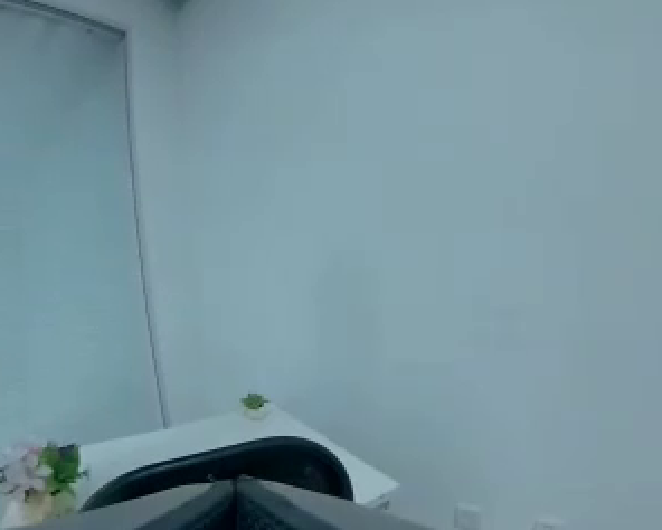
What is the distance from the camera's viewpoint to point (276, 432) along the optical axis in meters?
0.889

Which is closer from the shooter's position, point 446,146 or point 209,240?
point 446,146

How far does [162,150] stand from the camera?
1.302 m

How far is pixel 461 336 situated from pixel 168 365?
1089 millimetres

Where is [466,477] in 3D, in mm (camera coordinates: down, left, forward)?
(630, -450, 935)

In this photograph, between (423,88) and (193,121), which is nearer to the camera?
(423,88)

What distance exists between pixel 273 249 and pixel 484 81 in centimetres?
86.0

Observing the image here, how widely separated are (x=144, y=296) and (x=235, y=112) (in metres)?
0.840

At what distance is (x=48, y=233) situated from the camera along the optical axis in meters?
0.852

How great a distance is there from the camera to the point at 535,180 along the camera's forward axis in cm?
88.6

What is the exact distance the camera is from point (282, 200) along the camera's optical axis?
1222 millimetres

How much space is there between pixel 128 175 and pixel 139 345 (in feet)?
2.245

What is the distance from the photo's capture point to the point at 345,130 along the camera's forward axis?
43.98 inches

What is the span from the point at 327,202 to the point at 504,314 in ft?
2.078

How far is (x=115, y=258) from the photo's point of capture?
107.8 centimetres

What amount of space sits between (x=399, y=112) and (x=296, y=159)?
37.9 cm

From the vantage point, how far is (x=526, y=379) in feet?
2.907

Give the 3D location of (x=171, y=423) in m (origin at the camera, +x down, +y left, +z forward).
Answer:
(0.668, 0.650, 1.204)

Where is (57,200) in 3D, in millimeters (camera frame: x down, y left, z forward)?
(-250, 889, 888)

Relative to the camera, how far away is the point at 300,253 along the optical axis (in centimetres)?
119.3

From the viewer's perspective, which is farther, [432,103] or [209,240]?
[209,240]
